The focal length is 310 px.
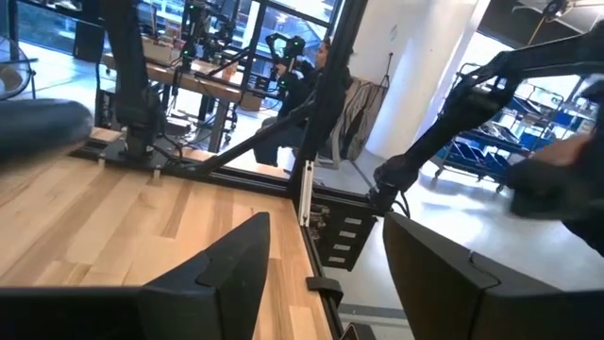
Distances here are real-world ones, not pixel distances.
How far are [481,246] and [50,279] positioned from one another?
3.396 m

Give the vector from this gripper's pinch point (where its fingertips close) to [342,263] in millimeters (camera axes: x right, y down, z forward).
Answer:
(99, 238, 764)

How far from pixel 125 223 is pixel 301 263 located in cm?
30.5

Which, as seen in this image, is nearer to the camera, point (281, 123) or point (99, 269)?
point (99, 269)

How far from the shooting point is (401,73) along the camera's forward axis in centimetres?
433.7

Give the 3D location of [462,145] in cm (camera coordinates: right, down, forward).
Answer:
(249.8, -42.5, 478.3)

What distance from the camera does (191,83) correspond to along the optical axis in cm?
192.1

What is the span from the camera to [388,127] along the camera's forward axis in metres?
4.577

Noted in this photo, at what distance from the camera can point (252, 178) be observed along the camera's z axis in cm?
78.6

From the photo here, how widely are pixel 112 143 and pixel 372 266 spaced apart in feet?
6.379

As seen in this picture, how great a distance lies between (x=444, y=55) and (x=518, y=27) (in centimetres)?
131.9

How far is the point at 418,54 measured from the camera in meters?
4.242

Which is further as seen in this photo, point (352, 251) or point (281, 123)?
point (352, 251)

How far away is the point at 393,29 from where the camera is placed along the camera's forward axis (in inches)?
164.65

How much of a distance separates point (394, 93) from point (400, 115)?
0.331 metres

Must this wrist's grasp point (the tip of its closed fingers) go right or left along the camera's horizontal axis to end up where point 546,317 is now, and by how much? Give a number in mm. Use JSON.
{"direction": "right", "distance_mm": 26}

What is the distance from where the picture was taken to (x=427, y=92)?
4.343 m

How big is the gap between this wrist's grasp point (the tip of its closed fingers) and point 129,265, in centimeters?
42.2

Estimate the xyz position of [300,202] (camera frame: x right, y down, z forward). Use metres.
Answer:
(-0.008, 0.069, 0.713)

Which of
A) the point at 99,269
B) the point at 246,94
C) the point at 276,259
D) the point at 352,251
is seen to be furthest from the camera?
the point at 246,94

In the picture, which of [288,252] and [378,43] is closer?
[288,252]

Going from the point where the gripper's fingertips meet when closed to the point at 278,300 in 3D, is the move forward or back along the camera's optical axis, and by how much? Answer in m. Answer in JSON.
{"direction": "forward", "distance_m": 0.342}

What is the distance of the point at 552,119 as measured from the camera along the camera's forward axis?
15.314 ft

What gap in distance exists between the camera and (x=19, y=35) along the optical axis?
3345 mm

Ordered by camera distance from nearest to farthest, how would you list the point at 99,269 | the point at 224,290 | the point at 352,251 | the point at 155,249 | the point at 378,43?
1. the point at 224,290
2. the point at 99,269
3. the point at 155,249
4. the point at 352,251
5. the point at 378,43

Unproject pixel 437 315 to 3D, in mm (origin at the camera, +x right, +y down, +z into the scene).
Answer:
(32, 34, 73)

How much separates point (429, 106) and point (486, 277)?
482.0 cm
